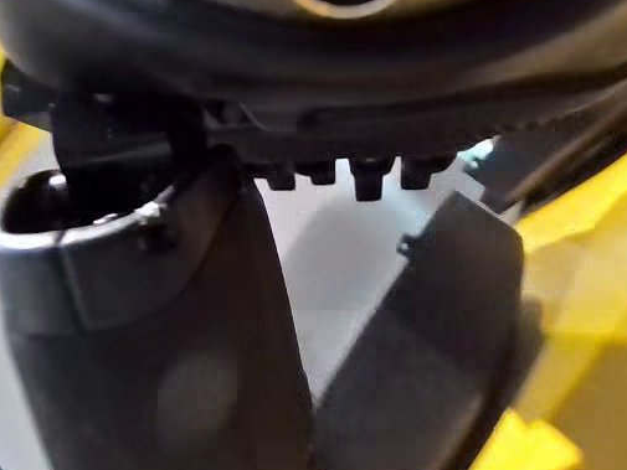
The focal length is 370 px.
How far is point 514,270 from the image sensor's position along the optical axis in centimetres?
9.8

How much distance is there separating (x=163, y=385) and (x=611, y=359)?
0.278 feet

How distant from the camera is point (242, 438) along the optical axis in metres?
0.07

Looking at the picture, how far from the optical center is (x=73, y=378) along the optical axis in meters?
0.06

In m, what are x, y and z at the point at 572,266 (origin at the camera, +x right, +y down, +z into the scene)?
(0.057, 0.007, 0.084)

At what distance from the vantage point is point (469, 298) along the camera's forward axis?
0.10 metres

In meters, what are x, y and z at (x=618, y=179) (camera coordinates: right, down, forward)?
(0.080, -0.015, 0.099)

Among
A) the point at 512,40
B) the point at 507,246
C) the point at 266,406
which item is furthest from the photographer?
the point at 507,246

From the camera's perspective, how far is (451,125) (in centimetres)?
6.6

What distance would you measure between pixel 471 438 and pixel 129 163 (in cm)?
8.9

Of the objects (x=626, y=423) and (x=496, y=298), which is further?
(x=496, y=298)

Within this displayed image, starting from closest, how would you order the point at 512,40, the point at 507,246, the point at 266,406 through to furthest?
the point at 512,40 → the point at 266,406 → the point at 507,246

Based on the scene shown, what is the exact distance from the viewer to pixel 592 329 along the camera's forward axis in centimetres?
8.3

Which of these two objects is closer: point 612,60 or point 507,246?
point 612,60

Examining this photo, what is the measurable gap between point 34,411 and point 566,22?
100 millimetres

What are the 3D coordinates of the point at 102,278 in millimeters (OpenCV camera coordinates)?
(-29, 6, 52)

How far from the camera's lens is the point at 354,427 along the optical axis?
9.0 cm

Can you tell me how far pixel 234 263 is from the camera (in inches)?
2.67

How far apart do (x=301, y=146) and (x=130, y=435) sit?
0.197 ft

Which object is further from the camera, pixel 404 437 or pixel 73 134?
pixel 404 437

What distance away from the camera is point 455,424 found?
87 millimetres

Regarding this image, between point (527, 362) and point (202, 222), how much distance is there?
3.05 inches

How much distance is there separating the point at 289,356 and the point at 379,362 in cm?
2.5
